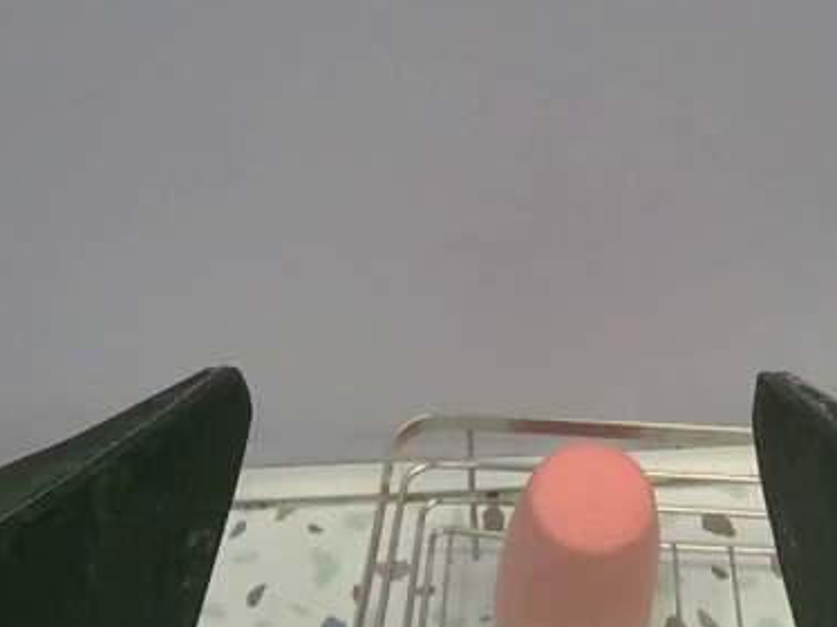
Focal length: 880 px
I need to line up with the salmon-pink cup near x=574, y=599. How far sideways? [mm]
20 mm right
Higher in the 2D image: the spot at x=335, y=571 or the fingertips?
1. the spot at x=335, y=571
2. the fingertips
2. the fingertips
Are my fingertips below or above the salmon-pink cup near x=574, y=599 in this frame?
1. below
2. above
2. above
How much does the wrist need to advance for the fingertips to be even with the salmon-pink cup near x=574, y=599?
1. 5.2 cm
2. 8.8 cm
1. 5.2 cm
